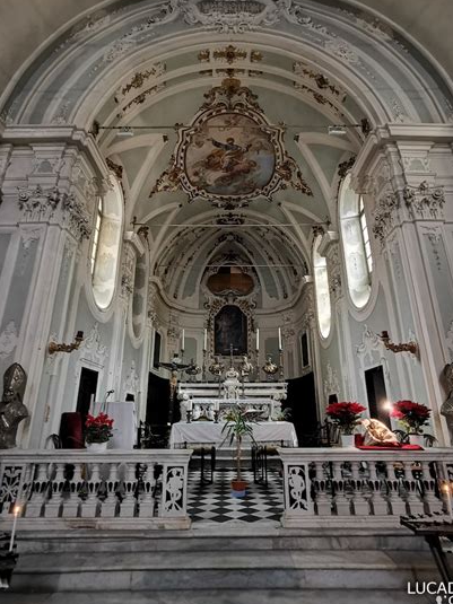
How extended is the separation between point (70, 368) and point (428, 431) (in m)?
6.51

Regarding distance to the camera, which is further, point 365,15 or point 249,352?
point 249,352

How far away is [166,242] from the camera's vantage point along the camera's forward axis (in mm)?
15556

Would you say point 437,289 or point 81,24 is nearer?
point 437,289

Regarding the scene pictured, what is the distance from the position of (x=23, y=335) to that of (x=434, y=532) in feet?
19.2

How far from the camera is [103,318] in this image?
921 centimetres

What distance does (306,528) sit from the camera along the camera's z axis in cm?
372

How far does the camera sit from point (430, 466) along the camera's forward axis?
4236 millimetres

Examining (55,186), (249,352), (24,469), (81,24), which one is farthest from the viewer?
(249,352)

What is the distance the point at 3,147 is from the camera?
23.4 feet

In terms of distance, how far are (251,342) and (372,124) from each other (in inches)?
479

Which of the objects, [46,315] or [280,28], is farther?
[280,28]

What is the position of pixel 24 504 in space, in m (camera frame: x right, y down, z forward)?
(-2.17, 2.17, 3.93)

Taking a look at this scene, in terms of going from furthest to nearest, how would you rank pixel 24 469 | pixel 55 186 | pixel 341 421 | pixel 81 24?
pixel 81 24 > pixel 55 186 > pixel 341 421 > pixel 24 469

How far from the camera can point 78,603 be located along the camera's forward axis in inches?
114

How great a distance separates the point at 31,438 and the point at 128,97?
7.89 m

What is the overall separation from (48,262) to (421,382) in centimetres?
665

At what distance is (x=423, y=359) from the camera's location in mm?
5803

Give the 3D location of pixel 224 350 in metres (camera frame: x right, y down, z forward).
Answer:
(-0.11, 2.39, 17.89)

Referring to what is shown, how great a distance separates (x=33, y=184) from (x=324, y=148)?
792 cm

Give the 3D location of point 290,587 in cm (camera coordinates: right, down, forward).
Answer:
(54, 238, 307)

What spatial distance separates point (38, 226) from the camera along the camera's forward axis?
21.5ft

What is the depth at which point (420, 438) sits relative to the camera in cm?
576
